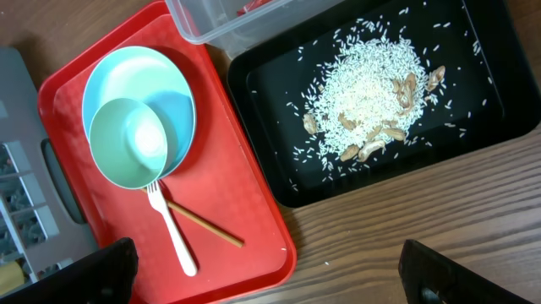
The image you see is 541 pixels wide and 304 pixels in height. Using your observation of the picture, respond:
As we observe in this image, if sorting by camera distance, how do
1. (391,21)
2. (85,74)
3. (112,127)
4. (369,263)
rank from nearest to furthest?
(391,21), (369,263), (112,127), (85,74)

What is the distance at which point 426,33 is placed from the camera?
29.3cm

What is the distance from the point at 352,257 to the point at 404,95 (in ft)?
0.681

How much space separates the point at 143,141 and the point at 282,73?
222 millimetres

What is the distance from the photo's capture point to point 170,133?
35.1 cm

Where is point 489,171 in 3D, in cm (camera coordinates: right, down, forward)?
(24.2, 2.1, 29.6)

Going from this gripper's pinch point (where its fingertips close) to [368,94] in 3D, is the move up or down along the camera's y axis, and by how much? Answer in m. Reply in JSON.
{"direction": "up", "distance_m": 0.099}

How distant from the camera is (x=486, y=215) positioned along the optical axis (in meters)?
0.303

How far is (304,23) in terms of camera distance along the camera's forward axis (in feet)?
0.950

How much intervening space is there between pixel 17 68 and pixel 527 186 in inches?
27.73

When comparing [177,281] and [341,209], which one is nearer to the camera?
[341,209]

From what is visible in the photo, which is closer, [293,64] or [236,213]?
[293,64]

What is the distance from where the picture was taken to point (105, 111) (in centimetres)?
35.8

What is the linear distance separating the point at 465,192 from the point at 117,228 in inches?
19.10

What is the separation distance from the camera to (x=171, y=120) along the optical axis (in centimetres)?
37.6

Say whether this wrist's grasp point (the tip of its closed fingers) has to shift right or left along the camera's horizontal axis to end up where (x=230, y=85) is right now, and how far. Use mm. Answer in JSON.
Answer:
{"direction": "left", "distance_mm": 43}

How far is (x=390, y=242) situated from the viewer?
13.09 inches

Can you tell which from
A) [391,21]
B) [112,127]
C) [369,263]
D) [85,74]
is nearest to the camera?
[391,21]

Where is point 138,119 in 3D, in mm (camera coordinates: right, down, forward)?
(-186, -46, 392)

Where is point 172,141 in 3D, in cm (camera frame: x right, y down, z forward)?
(-12.3, -1.3, 35.3)

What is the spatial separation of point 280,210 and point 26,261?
0.339 meters

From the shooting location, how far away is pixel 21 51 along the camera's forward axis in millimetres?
442

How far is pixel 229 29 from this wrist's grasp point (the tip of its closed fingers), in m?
0.215

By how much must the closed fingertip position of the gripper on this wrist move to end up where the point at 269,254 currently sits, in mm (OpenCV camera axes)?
(2, 106, 277)

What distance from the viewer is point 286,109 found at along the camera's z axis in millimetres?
341

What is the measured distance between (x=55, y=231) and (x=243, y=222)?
0.912 feet
